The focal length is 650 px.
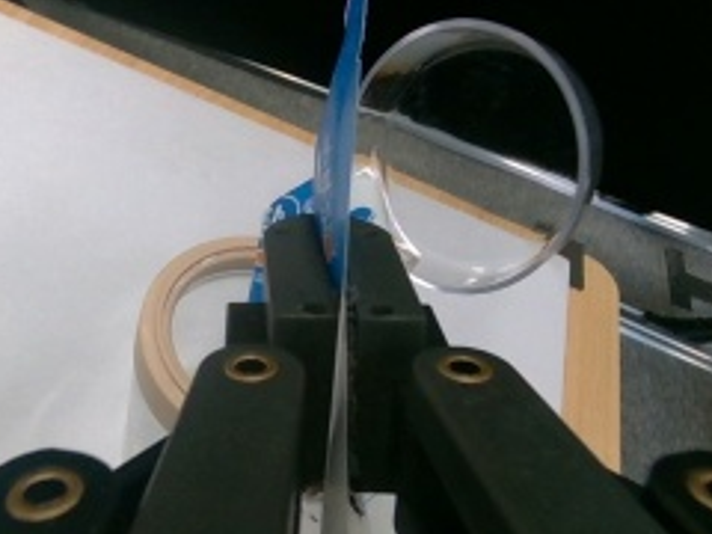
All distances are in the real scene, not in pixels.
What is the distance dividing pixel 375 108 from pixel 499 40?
43 millimetres

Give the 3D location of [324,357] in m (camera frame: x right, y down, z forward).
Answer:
(-0.004, 0.012, 0.087)

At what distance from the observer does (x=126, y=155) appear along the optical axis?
35.8 cm

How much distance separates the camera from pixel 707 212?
4.813 feet

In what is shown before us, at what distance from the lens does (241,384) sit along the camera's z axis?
0.241ft

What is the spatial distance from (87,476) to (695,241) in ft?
6.084

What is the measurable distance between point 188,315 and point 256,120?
0.808 ft

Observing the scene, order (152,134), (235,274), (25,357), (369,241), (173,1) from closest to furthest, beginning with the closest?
(369,241)
(235,274)
(25,357)
(152,134)
(173,1)

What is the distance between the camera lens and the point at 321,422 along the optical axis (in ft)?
0.287

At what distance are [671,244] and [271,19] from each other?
1.123 metres

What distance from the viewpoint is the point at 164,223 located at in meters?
0.336

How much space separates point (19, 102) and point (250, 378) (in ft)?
1.164

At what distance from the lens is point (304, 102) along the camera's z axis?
1540mm

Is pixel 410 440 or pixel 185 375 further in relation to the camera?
pixel 185 375

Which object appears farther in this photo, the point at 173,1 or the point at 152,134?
the point at 173,1

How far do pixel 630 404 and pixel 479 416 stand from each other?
135.0 cm

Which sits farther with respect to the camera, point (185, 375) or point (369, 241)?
point (185, 375)

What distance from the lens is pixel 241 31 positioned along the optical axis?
137.7 centimetres

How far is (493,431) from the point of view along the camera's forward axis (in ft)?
0.223

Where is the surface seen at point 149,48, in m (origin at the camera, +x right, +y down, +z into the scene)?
(-0.491, -0.519, 1.494)

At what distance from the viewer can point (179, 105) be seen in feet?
1.315

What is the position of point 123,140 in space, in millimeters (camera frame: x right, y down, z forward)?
(-136, -74, 365)

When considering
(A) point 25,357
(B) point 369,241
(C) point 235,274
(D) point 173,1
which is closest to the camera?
(B) point 369,241
